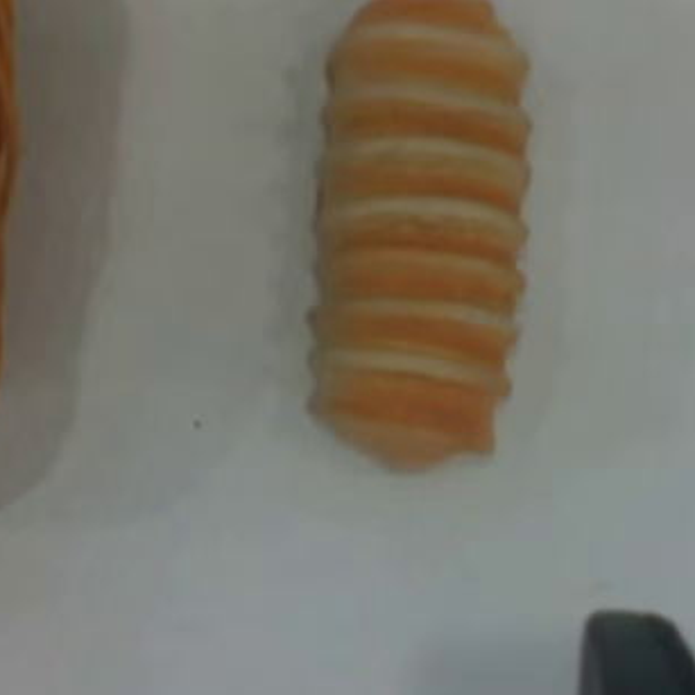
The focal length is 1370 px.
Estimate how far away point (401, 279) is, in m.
0.387
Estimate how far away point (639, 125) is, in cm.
44.1
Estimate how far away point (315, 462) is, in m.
0.417
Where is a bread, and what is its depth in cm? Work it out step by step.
Location: (422, 168)
Opposite edges: (317, 224), (525, 233)
Size in the image = sqrt((525 - 317)^2 + (233 - 224)^2) = 208 px
True size: about 6.1 cm
Depth = focal length * true size / size in the image = 1370 * 6.1 / 208 = 40.2 cm
